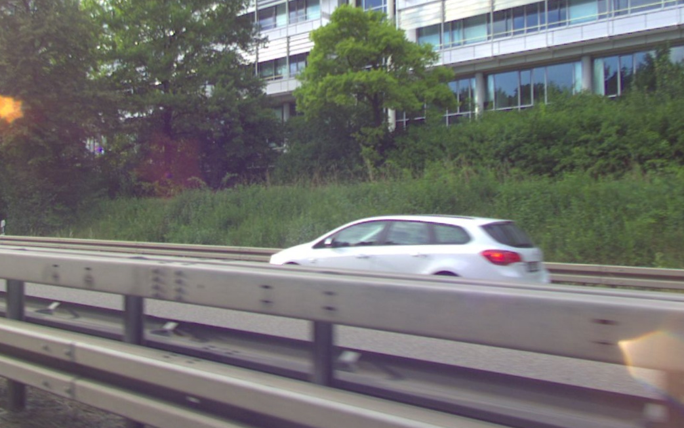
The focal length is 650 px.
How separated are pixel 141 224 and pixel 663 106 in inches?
665

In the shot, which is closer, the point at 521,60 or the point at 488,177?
the point at 488,177

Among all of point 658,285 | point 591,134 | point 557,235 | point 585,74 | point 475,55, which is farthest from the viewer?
point 475,55

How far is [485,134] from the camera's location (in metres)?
23.2

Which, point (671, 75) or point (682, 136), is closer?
point (682, 136)

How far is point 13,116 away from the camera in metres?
24.9

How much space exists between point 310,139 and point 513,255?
22.9 metres

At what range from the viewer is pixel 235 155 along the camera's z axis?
3054 cm

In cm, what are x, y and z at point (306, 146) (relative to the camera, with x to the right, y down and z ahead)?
(-158, -283, 2847)

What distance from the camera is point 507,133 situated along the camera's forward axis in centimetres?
2247

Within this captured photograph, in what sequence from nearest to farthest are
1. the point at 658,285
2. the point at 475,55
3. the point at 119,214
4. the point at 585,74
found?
1. the point at 658,285
2. the point at 119,214
3. the point at 585,74
4. the point at 475,55

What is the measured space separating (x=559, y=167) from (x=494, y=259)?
1374cm

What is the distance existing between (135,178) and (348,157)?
13.5 m

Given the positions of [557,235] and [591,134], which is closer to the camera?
[557,235]

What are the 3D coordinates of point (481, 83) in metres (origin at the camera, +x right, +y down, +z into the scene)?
(7.19, -6.74, 36.01)

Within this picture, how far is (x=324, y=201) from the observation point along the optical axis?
20.6 metres

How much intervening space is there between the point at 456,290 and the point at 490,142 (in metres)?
14.5

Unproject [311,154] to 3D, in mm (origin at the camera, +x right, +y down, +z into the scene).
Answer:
(-1403, -2512, 28652)

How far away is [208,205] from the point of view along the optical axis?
75.3ft

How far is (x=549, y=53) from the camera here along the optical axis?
33.7 meters

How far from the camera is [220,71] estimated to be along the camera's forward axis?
102ft

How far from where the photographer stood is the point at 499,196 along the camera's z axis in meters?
18.1

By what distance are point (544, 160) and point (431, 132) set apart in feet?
15.7
